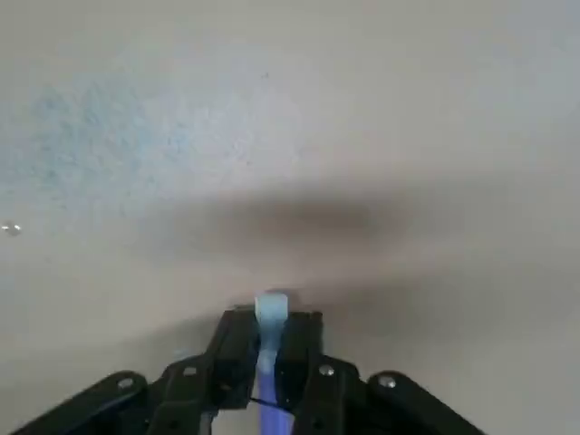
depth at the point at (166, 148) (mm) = 168
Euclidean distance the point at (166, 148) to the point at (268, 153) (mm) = 49
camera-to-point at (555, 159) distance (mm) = 173
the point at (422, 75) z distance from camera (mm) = 167
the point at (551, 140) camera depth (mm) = 172
